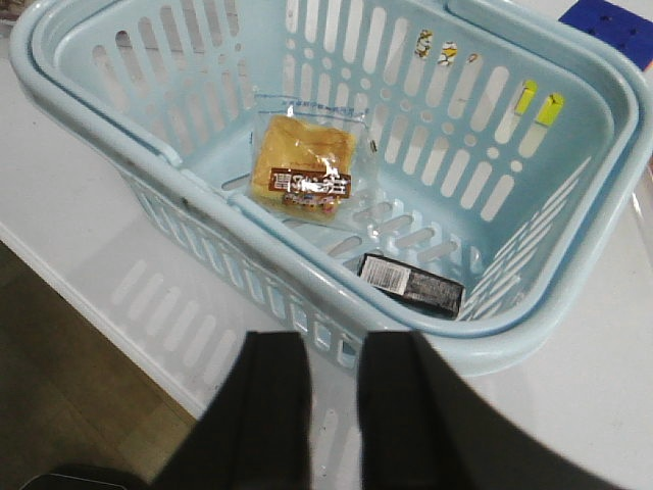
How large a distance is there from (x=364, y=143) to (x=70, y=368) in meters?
1.022

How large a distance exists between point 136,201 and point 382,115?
0.223 m

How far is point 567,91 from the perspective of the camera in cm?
30.4

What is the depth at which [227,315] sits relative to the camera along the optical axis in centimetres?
38.9

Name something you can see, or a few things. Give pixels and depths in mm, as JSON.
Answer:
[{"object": "tissue", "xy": [410, 285], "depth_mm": 346}, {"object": "bread", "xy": [303, 166], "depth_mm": 394}, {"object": "basket", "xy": [307, 277], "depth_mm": 204}]

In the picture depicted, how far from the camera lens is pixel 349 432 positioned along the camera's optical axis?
0.349 m

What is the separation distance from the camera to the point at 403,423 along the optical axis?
85mm

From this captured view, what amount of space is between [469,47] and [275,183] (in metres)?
0.167

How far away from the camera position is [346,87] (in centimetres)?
41.6

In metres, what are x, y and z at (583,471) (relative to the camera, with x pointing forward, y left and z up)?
(0.066, -0.034, -0.031)

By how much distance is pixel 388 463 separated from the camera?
0.076 metres

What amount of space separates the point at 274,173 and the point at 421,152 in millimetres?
120

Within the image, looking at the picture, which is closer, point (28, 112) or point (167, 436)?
point (28, 112)

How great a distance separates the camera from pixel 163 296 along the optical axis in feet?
1.293

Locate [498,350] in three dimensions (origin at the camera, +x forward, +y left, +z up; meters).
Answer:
(0.187, -0.065, -0.043)

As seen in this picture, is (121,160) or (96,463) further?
(96,463)

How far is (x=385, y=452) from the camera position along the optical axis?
78 millimetres

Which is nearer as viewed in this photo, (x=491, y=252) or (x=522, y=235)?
(x=522, y=235)
